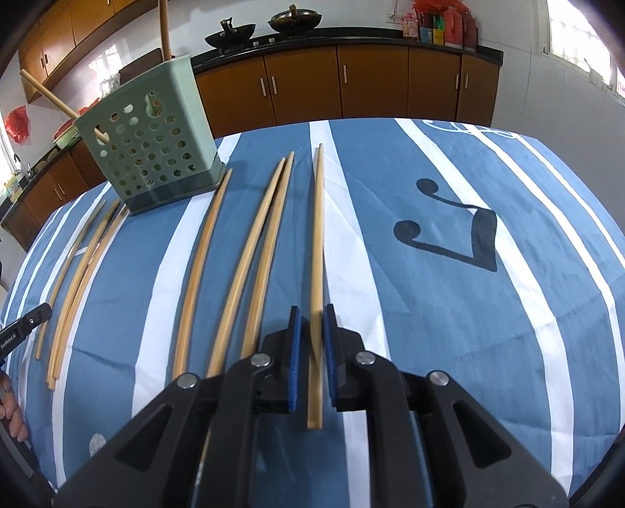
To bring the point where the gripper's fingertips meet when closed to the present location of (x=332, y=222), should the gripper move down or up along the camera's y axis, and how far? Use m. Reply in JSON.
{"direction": "up", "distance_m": 0.061}

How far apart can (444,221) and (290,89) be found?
49.14 inches

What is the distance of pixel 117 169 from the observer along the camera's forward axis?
0.591 feet

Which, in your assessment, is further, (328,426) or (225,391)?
(328,426)

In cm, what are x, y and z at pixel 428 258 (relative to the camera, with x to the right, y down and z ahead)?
(7.8, 0.3, 14.7)

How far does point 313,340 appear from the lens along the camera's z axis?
119mm

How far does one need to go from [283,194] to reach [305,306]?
108 millimetres

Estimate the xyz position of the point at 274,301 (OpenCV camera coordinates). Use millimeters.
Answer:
(-22, 28, 141)

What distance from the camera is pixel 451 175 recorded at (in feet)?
0.68

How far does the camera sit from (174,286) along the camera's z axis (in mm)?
156

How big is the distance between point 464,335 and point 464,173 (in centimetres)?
18.4

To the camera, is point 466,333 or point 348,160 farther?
point 348,160

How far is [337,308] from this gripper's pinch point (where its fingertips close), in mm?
16

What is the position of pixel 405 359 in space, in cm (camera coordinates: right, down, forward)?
(4.9, 5.4, 10.9)

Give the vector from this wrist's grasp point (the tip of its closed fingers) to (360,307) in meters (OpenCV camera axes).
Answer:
(0.027, -0.007, 0.003)

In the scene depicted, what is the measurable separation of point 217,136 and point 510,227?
1.43 meters

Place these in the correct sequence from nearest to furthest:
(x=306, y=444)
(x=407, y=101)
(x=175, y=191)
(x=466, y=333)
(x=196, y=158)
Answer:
(x=306, y=444) < (x=466, y=333) < (x=196, y=158) < (x=175, y=191) < (x=407, y=101)

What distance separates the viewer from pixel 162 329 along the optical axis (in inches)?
5.27

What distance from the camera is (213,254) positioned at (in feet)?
0.56

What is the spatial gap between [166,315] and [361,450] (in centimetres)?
14.4

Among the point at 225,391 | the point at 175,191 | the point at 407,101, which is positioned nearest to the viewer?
the point at 225,391

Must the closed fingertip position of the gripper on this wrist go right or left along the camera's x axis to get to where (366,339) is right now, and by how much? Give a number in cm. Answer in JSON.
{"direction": "right", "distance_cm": 2.8}

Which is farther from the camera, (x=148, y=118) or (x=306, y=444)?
(x=148, y=118)

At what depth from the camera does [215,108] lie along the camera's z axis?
1064 mm

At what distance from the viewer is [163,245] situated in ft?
0.61

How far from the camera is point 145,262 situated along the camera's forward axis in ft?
0.58

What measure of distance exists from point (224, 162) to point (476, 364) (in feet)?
0.99
